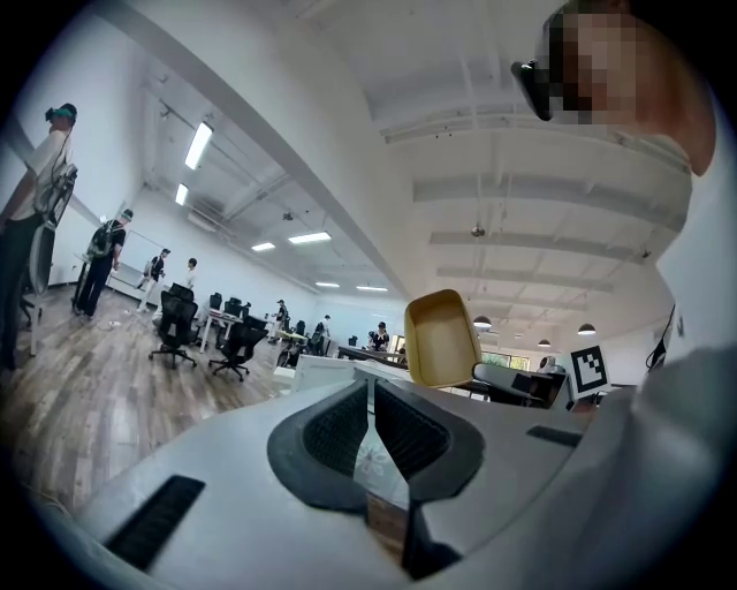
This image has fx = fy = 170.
Query: How far back from the lens is the surface at x=409, y=263?
Result: 9.7 feet
Query: the depth at the point at pixel x=441, y=337?
Result: 0.9 feet
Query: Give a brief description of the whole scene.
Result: A wide fisheye view shows a large white room with a wood-look floor, desks and black office chairs. Several people are standing around, some wearing headgear and backpacks, and one person is very close on the right with their face blurred out. A gripper fills the foreground, with a yellow tray just beyond it.
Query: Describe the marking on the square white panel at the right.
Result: It has a black and white blocky square pattern, like a fiducial marker.
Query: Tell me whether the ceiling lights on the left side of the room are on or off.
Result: The ceiling lights on the left side are on.
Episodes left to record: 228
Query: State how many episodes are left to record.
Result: 228 episodes
Query: Please report the distance between the lens and the surface at x=347, y=335.
Result: 20.4 feet
Query: Determine whether the surface at x=364, y=290 is located at a distance greater than 50 feet from the camera.
Result: nope
